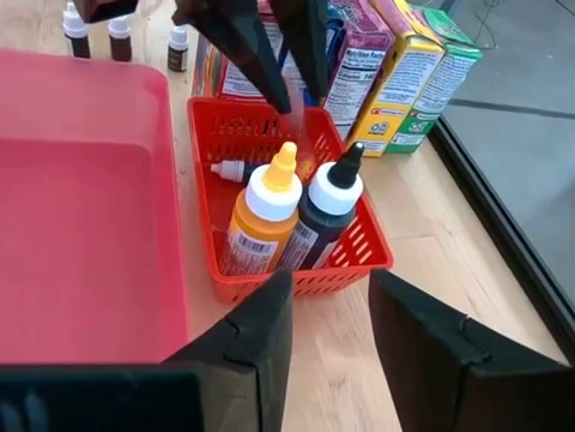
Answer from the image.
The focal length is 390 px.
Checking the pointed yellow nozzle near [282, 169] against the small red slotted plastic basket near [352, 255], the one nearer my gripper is the pointed yellow nozzle.
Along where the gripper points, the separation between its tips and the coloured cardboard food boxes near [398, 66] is 9.1 inches.
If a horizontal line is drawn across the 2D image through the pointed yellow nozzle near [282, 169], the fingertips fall below it.
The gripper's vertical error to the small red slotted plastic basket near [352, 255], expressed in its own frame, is 2.5 inches down.
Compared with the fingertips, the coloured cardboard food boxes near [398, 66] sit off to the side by 2.9 inches to the right.
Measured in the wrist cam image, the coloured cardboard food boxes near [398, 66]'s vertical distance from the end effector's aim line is 2.4 inches up.
